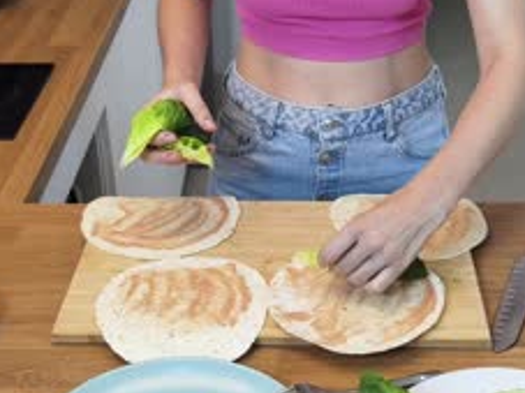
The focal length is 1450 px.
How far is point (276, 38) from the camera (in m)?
1.973
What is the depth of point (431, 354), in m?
1.579
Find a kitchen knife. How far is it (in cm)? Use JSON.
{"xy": [523, 285], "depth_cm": 166.3}
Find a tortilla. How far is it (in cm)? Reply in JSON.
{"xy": [183, 308], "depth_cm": 163.2}
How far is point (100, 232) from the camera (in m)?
1.774
